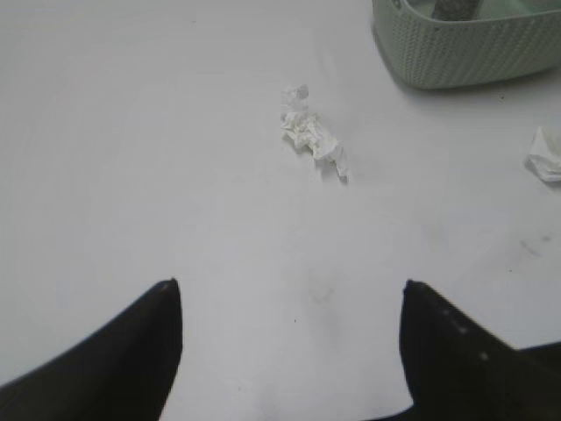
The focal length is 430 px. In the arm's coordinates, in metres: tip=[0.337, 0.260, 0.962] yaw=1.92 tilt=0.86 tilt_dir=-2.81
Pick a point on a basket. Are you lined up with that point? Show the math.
Basket: pixel (513, 39)
Going straight down, the gripper lands at: (279, 386)
Gap right in the image ≈ 0.193 m
Gap up in the image ≈ 0.265 m
Image right, in the arm's axes = (cos(yaw), sin(yaw)) = (cos(1.92), sin(1.92)) = (-0.342, 0.940)
Image up, in the arm's axes = (-sin(yaw), cos(yaw)) = (-0.940, -0.342)
Move = gap right × image right + gap up × image up = 0.193 × (-0.342, 0.940) + 0.265 × (-0.940, -0.342) = (-0.315, 0.091) m
New position = tip + move = (0.337, 0.260) + (-0.315, 0.091) = (0.022, 0.351) m
Distance to move = √((-0.315)² + 0.091²) = 0.328 m
Lined up (within 0.02 m)? 0.328 ≥ 0.02, so no
